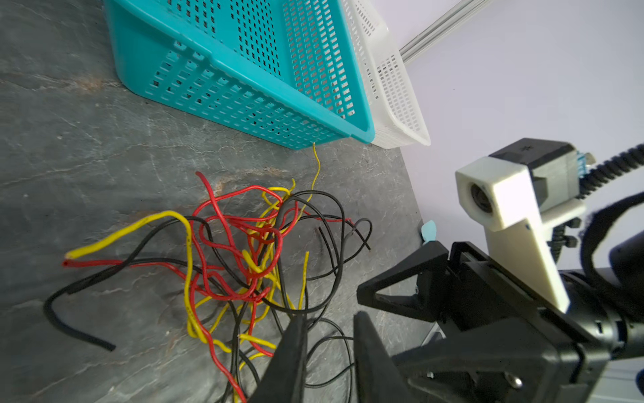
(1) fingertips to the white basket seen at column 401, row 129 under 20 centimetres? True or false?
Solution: False
